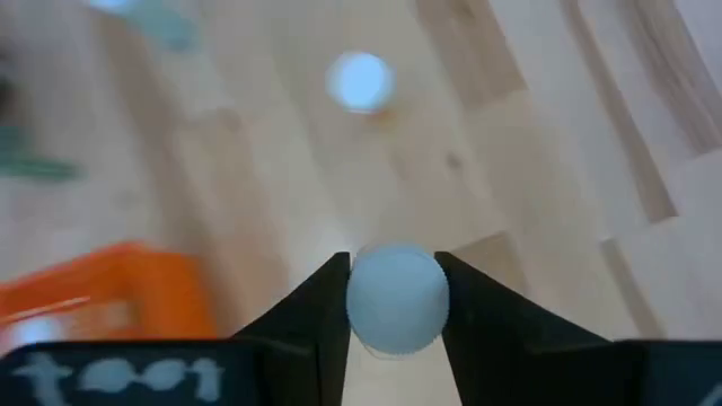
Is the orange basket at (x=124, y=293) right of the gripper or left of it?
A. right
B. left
B
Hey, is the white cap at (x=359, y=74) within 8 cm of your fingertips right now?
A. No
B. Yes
A
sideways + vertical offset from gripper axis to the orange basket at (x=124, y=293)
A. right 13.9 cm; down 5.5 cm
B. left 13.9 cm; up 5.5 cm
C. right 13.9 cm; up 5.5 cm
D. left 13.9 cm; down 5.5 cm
D
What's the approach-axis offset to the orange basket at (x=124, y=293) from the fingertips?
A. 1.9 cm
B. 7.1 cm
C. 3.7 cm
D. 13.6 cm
B
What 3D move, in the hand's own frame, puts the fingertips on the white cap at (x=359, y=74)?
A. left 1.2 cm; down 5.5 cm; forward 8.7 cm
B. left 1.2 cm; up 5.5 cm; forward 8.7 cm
B
